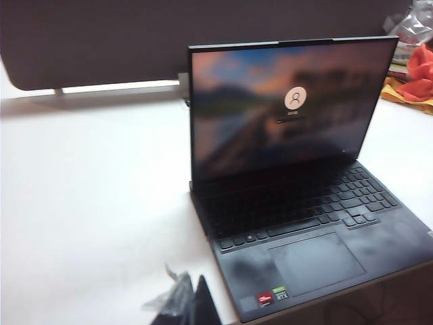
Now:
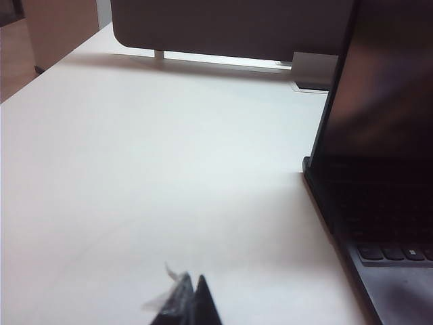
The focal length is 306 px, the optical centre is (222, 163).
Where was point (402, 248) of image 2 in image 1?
[245, 236]
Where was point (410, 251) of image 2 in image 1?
[248, 237]
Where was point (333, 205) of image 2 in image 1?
[206, 216]
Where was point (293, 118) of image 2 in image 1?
[182, 140]
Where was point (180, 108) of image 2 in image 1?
[89, 151]
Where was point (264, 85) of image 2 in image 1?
[157, 108]
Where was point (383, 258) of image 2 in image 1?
[233, 245]
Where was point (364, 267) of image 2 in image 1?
[221, 255]
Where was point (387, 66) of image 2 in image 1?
[221, 125]
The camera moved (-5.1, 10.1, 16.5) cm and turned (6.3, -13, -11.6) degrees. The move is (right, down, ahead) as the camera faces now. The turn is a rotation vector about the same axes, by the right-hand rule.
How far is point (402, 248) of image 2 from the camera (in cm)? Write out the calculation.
In image 1: (245, 236)
Lens distortion: small
With the camera's turn undone = (245, 236) rotated by (-6.3, 13, 11.6) degrees = (299, 287)
Parallax in x = 299 − 402 = -103 px
Pixels from centre = 299 − 222 = 77 px
Depth = (focal length × move right − pixels from centre × move ahead) ÷ parallax = (306 × (-5.1) − 77 × 16.5) ÷ (-103) = (-1560.6 − 1270.5) ÷ (-103) = -2831.1 ÷ (-103) = 27.5 cm
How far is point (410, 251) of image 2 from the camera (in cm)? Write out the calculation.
In image 1: (248, 237)
Lens distortion: small
With the camera's turn undone = (248, 237) rotated by (-6.3, 13, 11.6) degrees = (302, 289)
Parallax in x = 302 − 410 = -108 px
Pixels from centre = 302 − 222 = 80 px
Depth = (focal length × move right − pixels from centre × move ahead) ÷ parallax = (306 × (-5.1) − 80 × 16.5) ÷ (-108) = (-1560.6 − 1320) ÷ (-108) = -2880.6 ÷ (-108) = 26.7 cm
